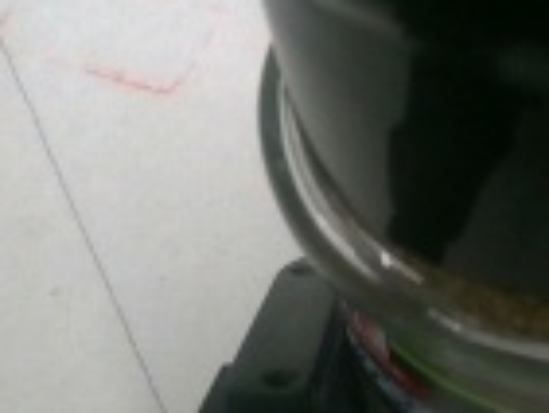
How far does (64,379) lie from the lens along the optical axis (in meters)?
0.139

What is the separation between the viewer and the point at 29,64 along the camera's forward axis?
0.177 m

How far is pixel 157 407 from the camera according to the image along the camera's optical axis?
0.437ft

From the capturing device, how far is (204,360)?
5.35 inches

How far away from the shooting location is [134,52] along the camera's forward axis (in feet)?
0.572

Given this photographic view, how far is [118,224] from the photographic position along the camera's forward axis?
153mm

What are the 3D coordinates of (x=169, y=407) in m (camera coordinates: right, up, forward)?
(-0.015, -0.031, 0.133)

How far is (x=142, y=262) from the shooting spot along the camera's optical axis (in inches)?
5.83

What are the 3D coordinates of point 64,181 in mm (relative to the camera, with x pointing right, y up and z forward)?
(-36, 4, 160)

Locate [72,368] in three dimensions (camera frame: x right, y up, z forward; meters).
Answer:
(-0.031, -0.026, 0.140)

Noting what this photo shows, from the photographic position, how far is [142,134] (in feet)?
0.535

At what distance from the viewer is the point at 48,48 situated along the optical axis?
0.587 ft
